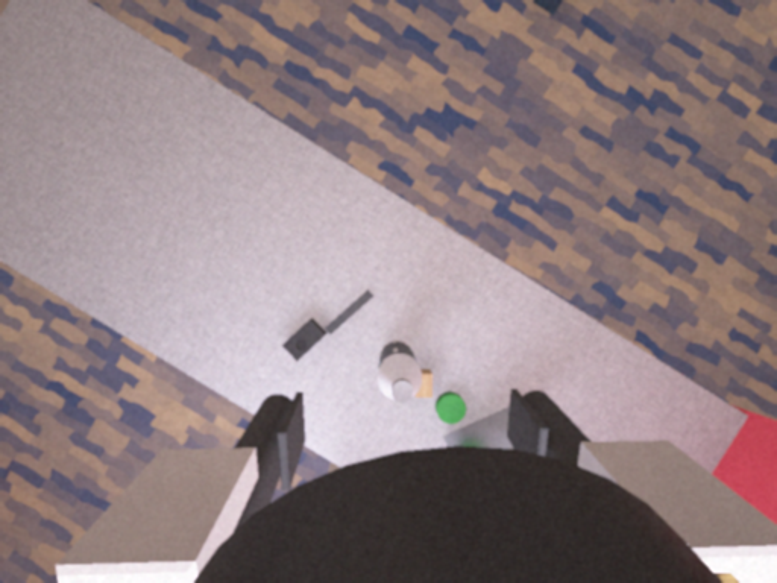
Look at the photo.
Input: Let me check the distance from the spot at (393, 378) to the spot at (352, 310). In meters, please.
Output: 0.216 meters
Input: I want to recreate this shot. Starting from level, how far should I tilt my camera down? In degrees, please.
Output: 89°
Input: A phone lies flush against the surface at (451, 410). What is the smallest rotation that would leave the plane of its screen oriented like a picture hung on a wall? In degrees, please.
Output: 90°
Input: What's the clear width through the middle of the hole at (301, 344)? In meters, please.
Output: 0.021 meters
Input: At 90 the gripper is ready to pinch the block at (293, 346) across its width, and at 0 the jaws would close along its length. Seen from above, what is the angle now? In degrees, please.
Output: 43°
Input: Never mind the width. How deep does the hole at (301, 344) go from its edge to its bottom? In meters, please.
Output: 0.007 meters
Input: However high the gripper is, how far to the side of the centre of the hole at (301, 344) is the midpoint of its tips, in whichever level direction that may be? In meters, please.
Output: 0.180 meters
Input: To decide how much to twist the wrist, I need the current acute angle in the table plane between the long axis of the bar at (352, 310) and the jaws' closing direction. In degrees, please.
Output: 41°
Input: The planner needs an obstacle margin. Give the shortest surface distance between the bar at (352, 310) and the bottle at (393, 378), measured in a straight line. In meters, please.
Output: 0.086 meters
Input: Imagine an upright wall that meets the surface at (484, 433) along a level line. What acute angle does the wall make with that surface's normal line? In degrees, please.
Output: 90°
